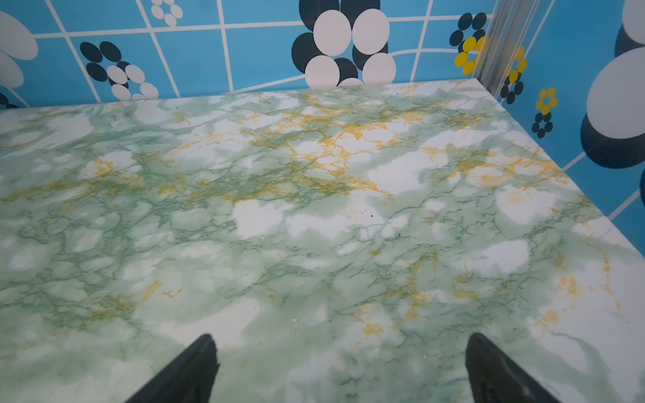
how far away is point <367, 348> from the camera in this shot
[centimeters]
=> 16 cm.
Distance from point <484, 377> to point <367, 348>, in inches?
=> 4 in.
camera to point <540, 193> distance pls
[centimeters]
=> 23 cm.
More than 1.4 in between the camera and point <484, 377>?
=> Yep.
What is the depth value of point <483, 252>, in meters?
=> 0.20 m.
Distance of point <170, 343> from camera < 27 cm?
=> Yep.
